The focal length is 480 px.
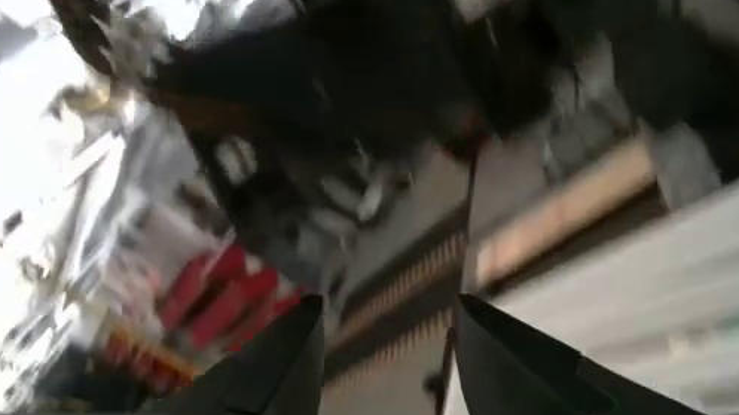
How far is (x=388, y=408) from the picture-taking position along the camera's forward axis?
238.4 cm

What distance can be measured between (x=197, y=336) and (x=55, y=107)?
6.777 feet

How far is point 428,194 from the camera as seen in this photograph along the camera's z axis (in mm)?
3902

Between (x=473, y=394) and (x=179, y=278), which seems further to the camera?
(x=179, y=278)

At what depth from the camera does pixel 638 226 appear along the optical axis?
50.8 cm

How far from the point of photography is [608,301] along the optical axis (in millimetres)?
455

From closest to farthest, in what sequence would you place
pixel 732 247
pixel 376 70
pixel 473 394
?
1. pixel 473 394
2. pixel 376 70
3. pixel 732 247

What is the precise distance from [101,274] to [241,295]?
42.76 inches

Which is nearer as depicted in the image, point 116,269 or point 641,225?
point 641,225

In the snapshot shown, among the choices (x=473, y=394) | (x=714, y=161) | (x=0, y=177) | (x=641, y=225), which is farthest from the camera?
(x=0, y=177)

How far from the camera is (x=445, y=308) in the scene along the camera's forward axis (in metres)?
2.537

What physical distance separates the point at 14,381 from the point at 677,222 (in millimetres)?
4263

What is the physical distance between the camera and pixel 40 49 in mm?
3278

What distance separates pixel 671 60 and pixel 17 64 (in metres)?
3.926

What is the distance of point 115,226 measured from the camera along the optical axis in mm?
3767

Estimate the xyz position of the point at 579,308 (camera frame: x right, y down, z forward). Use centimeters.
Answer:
(20.7, 10.0, 47.8)

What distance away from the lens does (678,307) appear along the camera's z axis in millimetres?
405

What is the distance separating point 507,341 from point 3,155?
429.0 cm

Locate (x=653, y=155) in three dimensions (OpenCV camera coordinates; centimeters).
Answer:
(32.3, -5.9, 56.0)

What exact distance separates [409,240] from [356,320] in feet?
2.360

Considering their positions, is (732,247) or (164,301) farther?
(164,301)

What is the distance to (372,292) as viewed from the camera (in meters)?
3.632

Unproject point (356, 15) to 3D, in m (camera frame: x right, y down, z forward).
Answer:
(-0.004, -0.059, 0.150)
